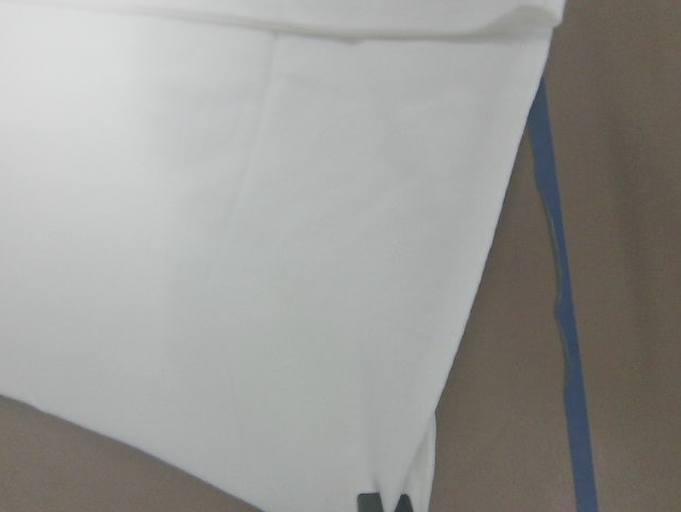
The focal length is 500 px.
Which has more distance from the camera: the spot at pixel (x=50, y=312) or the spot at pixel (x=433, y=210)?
spot at pixel (x=50, y=312)
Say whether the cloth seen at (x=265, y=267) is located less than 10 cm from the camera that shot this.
Nope.
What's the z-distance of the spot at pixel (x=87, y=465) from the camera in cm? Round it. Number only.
28
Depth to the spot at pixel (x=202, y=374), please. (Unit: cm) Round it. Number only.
26
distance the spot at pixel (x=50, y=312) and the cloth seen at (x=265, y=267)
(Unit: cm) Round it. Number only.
13
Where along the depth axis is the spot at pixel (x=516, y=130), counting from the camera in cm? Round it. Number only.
23
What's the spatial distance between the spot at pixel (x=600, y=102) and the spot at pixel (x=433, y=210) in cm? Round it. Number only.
9
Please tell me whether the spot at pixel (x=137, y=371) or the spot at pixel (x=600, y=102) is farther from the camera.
spot at pixel (x=137, y=371)
